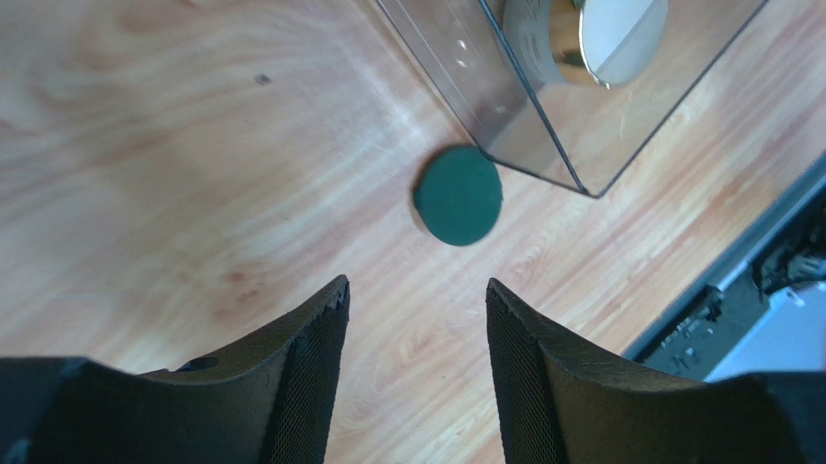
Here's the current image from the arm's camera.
Align with the green disc at 457,195: left or right? Return JSON.

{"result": "right"}

Would the green disc at 457,195 remain out ahead of the end effector after it moves 20cm forward? Return JSON.

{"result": false}

